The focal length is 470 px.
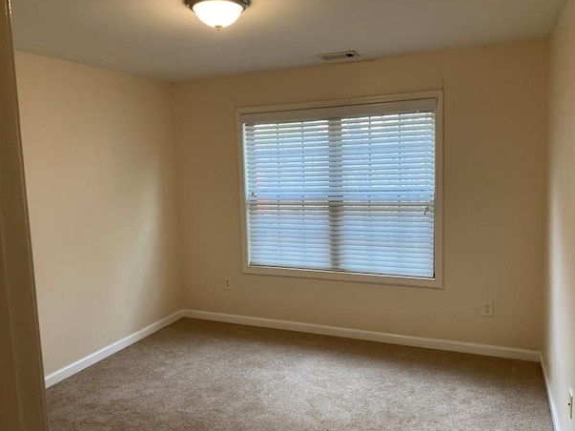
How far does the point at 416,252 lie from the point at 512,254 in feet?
2.29

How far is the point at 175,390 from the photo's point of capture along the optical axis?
3.19 m

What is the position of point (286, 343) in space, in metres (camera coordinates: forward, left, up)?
(3.95, 0.01, -1.09)

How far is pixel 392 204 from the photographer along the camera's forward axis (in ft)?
12.4

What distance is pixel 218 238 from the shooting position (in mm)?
4493

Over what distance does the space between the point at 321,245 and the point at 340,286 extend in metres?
0.39

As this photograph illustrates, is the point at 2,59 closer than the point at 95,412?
Yes

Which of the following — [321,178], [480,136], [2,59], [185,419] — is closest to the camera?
[2,59]

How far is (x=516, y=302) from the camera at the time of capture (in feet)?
11.3

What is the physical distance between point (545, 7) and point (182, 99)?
10.2 ft

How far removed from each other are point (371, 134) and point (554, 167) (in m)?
1.40

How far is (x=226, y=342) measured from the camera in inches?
158

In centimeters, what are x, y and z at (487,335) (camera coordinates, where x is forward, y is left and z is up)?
(356, -153, -91)

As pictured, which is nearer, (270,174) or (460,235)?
(460,235)

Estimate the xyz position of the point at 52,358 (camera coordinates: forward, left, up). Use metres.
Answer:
(3.36, 1.68, -1.02)

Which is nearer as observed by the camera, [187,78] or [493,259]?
[493,259]

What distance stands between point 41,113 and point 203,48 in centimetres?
121

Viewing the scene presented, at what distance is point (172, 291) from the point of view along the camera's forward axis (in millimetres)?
4606

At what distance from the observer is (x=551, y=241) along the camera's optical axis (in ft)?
9.53

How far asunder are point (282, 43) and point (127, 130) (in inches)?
65.1

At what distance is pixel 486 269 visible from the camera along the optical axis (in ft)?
11.5

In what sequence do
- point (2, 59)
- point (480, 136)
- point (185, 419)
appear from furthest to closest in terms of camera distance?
point (480, 136), point (185, 419), point (2, 59)

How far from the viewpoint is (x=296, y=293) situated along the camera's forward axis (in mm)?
4218
